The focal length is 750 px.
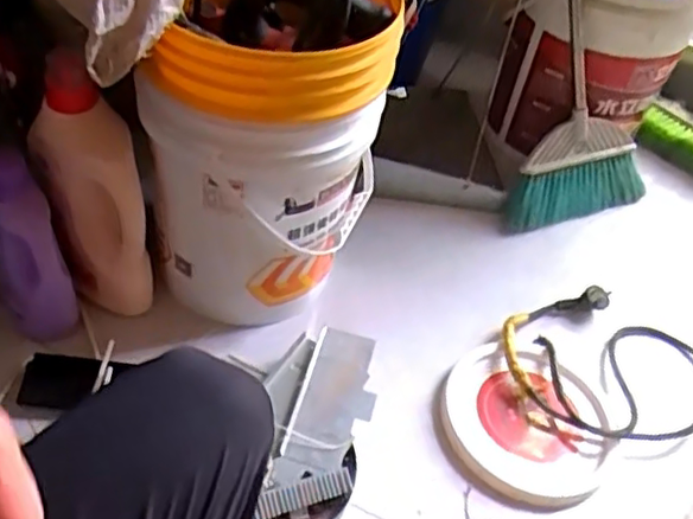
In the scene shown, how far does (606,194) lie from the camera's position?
1.371 meters

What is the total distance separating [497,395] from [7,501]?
0.814m

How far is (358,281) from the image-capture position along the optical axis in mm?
1093

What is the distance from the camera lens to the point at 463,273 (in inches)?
47.58

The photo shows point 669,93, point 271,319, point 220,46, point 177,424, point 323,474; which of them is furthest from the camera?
point 669,93

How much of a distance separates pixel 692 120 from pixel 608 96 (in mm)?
370

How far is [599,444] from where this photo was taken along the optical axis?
101.9 cm

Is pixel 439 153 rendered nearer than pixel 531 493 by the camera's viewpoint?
No

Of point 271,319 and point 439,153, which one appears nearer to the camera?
point 271,319

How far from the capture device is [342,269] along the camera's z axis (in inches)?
42.93

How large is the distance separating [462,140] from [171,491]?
1205mm

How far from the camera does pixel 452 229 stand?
127.3 cm

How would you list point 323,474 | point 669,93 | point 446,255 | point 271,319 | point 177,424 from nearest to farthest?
1. point 177,424
2. point 323,474
3. point 271,319
4. point 446,255
5. point 669,93

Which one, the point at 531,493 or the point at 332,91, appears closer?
the point at 332,91

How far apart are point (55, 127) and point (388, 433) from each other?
55.7cm

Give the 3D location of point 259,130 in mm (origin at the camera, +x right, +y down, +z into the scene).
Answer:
(-93, -137, 787)

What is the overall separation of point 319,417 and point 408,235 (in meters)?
0.384

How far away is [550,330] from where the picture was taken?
3.821ft

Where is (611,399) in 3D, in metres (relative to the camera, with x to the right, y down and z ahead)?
(0.378, 0.200, 1.135)

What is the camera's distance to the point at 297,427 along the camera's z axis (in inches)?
36.86

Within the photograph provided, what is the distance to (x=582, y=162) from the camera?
4.249 feet

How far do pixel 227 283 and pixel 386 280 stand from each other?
9.79 inches

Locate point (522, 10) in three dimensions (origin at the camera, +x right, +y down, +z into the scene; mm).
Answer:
(286, -408, 1236)
